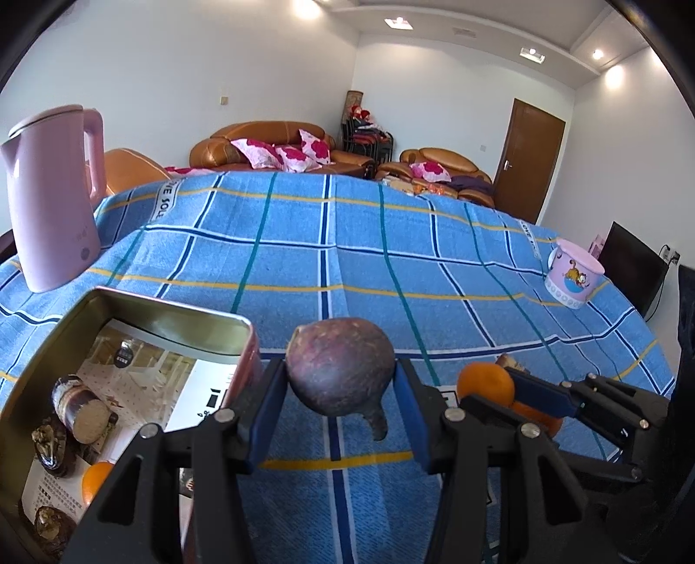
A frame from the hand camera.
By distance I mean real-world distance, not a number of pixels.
the spot at pixel 440,288 / the spot at pixel 480,241 distance: 158 mm
the spot at pixel 225,451 / the spot at pixel 242,336 distance: 95 mm
the spot at pixel 378,299 / the spot at pixel 279,265 distance: 109 mm
more remote of the spot at pixel 378,299 and the spot at pixel 187,124: the spot at pixel 187,124
the spot at pixel 225,451 camera distance: 62 mm
more remote of the spot at pixel 440,288 and the spot at pixel 242,336: the spot at pixel 440,288
range to the spot at pixel 279,265: 272 mm
